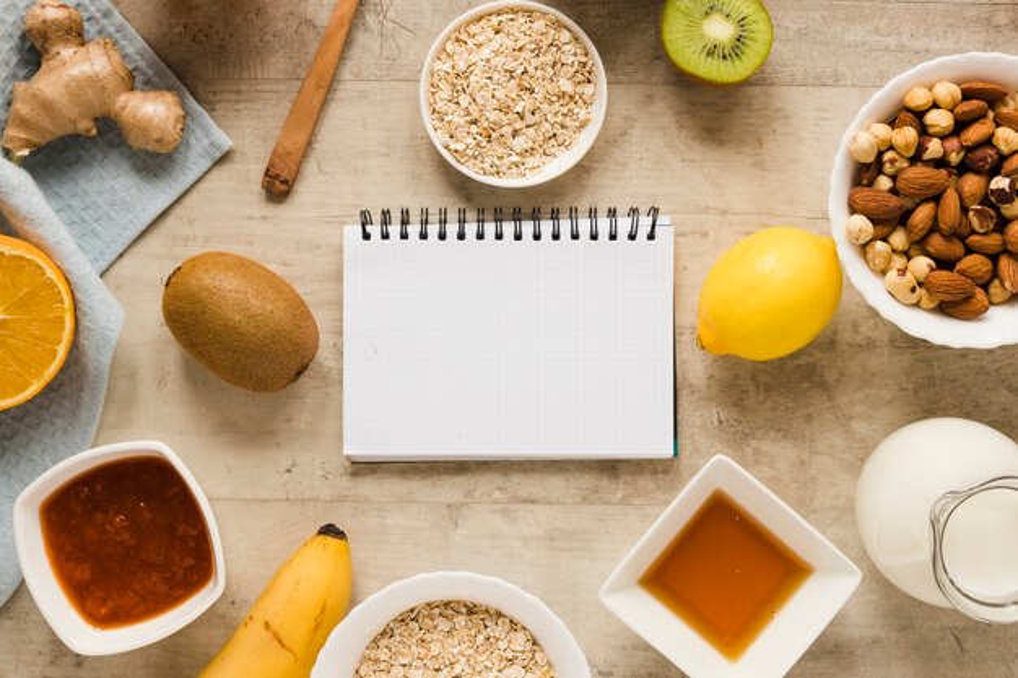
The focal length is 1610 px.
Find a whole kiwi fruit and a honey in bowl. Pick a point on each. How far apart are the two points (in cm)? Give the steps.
Whole kiwi fruit: pixel (239, 321), depth ~ 69.3 cm
Honey in bowl: pixel (726, 576), depth ~ 72.3 cm
Offset in the image plane ~ 24.2 cm
Depth offset = 72.3 - 69.3 = 3.0 cm
Distance = sqrt(offset in the image plane**2 + depth offset**2) = sqrt(24.2**2 + 3.0**2) = 24.4 cm
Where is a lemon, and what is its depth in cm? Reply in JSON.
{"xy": [770, 295], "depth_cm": 68.2}
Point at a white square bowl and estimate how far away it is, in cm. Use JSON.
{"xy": [52, 586], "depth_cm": 70.8}
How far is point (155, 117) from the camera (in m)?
0.725
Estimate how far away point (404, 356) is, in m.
0.740
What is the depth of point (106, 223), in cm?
74.6
